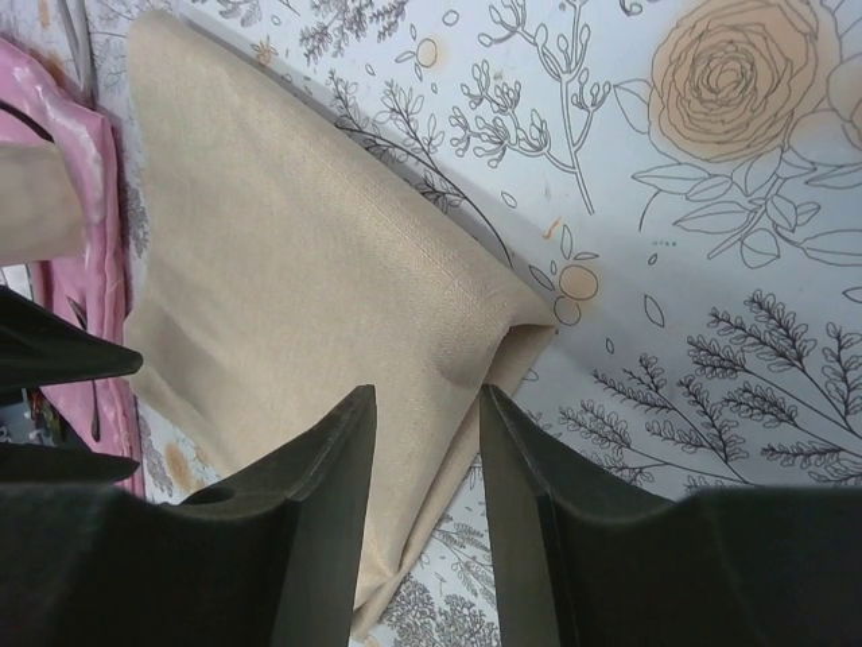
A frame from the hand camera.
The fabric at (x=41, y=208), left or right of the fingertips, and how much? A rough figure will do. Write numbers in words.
left: twenty-seven centimetres
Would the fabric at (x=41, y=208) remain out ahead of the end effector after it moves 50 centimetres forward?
no
